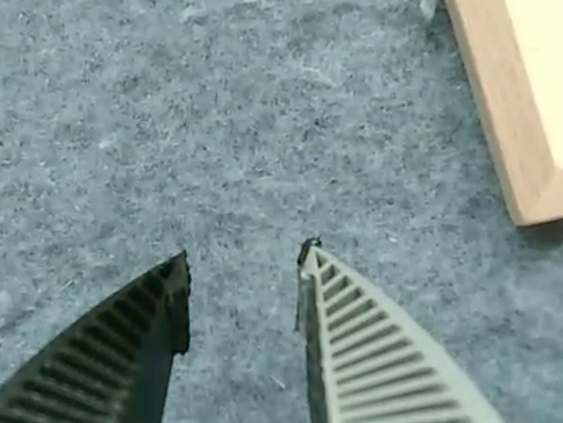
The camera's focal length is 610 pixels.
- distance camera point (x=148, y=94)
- 0.153 m.
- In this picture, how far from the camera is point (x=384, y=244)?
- 0.145 m.
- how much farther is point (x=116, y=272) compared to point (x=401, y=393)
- 0.062 m.
